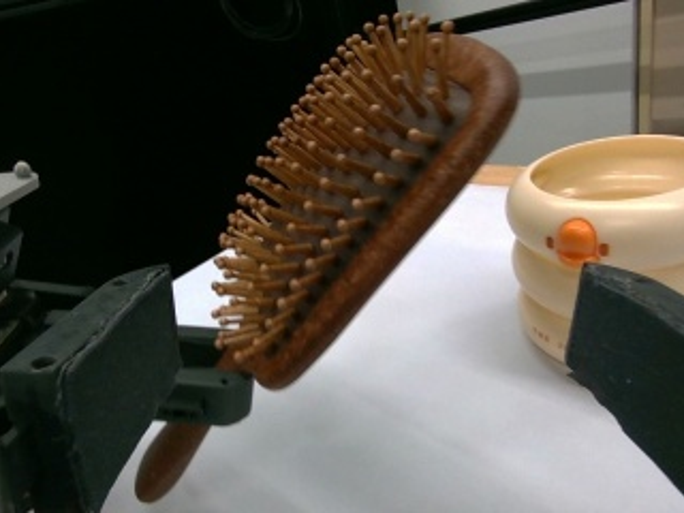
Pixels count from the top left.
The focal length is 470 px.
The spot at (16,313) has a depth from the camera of 0.184m.
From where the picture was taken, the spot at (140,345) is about 0.081m away.
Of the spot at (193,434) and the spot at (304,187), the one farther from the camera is the spot at (193,434).
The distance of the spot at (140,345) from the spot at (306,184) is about 0.086m.
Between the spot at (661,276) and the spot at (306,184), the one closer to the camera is the spot at (306,184).
